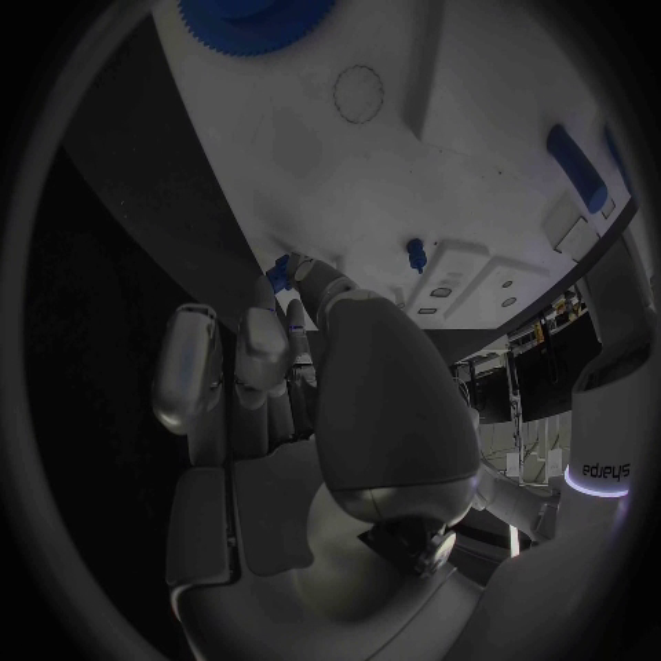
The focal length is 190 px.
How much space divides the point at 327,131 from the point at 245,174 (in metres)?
0.052

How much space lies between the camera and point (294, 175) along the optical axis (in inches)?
3.68

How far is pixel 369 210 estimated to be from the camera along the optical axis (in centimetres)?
11.3

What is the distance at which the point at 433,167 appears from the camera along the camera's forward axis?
0.081 metres

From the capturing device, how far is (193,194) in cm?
9.6

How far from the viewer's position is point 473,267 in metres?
0.138

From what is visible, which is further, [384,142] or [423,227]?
[423,227]

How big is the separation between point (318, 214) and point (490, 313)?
10.57 inches

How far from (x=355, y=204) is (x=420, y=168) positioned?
0.045 meters

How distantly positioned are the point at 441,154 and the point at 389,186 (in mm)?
35

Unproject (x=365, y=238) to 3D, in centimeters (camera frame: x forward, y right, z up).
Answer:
(13.4, 3.1, 5.6)

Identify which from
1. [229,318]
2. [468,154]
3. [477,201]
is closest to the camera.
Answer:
[468,154]

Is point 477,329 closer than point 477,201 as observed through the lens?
No

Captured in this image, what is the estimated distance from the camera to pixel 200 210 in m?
0.107

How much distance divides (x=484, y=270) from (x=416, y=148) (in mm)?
130

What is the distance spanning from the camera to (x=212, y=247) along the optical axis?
0.138m

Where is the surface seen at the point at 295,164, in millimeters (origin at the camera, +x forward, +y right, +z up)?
(88, -17, 75)

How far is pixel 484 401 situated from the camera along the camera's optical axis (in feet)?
3.637

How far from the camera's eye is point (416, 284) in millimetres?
178

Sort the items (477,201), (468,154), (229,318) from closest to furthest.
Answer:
(468,154) → (477,201) → (229,318)

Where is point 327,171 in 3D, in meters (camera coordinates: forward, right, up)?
(0.092, 0.001, 0.072)

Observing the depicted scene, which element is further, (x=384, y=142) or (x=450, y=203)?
(x=450, y=203)

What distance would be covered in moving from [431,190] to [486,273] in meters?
0.108
